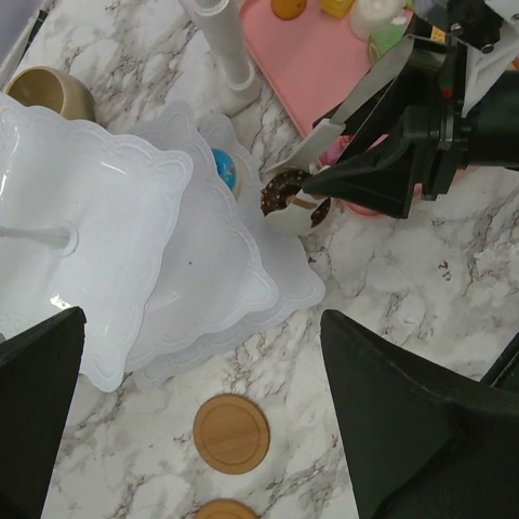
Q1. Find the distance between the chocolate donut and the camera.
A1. 15.4 inches

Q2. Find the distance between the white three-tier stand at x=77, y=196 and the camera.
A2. 10.5 inches

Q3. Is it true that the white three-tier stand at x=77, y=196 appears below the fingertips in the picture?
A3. no

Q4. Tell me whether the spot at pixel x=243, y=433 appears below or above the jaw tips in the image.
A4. below

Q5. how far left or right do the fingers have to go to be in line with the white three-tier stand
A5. 3.3 inches to the left

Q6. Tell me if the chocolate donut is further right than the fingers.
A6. yes

